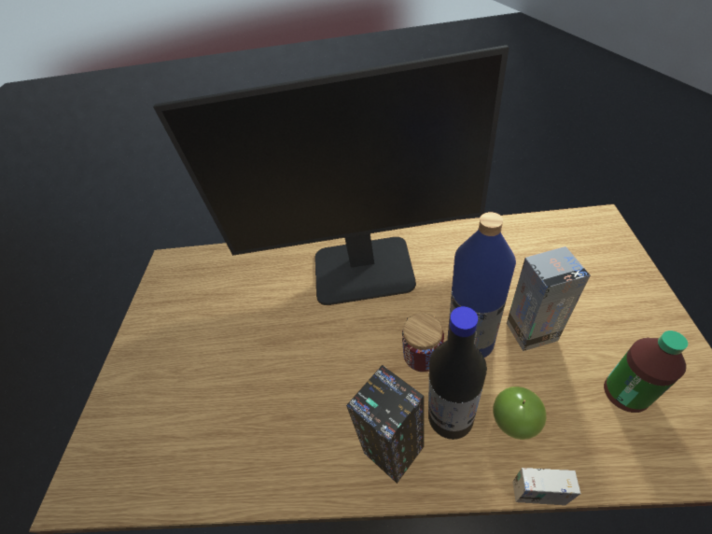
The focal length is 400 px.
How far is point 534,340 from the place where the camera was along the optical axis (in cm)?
70.8

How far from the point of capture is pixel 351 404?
0.499 metres

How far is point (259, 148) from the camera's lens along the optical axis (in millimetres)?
655

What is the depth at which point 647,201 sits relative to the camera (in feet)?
7.105

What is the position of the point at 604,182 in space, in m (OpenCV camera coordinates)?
(1.455, -0.495, 2.307)

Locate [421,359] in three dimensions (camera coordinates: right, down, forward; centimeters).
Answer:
(11.4, 16.2, 69.1)

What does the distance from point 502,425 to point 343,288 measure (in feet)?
1.355

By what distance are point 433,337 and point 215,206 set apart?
45.7 centimetres

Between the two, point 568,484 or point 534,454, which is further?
point 534,454

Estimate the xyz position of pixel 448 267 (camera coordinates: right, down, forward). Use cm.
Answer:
(20.7, 0.1, 88.6)

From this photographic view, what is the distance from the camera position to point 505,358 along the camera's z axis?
728mm

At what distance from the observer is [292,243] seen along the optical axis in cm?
82.1

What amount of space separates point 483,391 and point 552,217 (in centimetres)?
48.6

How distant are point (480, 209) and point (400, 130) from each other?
0.255 metres

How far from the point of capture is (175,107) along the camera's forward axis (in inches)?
23.35

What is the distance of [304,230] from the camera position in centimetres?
79.7

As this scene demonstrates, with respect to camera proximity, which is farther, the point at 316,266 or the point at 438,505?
the point at 316,266

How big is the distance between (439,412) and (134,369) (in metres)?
0.620

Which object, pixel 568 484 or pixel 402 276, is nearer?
pixel 568 484

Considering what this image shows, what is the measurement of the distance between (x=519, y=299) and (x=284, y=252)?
21.90 inches

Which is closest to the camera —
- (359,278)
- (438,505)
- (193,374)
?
(438,505)

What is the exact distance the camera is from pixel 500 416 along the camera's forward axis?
61.0cm

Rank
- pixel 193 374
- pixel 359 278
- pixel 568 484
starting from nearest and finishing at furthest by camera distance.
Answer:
pixel 568 484
pixel 193 374
pixel 359 278
